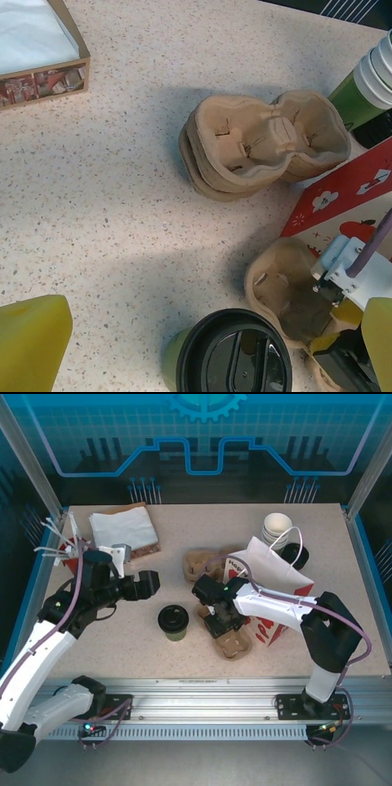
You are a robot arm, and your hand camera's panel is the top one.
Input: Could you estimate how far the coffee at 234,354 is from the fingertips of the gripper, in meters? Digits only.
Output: 0.148
